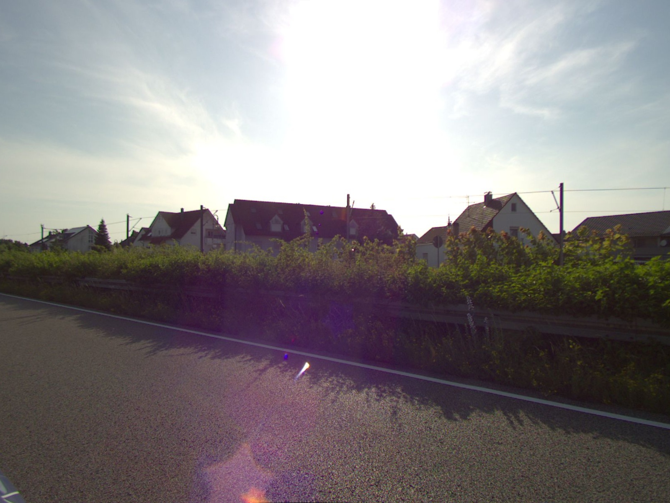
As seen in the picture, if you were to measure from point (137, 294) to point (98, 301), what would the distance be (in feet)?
4.49

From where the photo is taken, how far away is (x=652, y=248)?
5785 cm

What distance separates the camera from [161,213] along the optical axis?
254ft

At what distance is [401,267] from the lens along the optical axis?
24.7 feet

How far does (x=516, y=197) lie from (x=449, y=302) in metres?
41.7

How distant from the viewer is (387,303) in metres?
6.59

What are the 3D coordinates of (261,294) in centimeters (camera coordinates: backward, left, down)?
(-841, 150, 84)

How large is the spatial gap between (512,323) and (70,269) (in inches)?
572

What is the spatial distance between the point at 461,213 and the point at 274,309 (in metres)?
47.8

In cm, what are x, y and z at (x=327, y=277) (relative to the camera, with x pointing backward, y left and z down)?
(-718, 14, 43)

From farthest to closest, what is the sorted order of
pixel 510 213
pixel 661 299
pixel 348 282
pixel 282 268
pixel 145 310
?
pixel 510 213
pixel 145 310
pixel 282 268
pixel 348 282
pixel 661 299

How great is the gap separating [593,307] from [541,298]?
1.82 feet

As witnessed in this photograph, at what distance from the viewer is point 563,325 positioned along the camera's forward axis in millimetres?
5184

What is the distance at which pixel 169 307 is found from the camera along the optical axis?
9.72m

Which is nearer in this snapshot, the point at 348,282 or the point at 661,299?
the point at 661,299

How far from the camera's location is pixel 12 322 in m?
9.43

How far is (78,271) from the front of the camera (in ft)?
46.2

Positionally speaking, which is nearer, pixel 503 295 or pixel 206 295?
pixel 503 295

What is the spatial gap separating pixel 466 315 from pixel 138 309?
26.6 ft

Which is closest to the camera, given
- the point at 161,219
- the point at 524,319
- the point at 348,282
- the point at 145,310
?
the point at 524,319

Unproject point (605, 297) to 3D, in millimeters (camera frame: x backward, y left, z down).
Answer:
(-4672, -2877, 480)

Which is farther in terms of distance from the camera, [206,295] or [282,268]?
[206,295]

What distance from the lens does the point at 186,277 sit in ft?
32.5
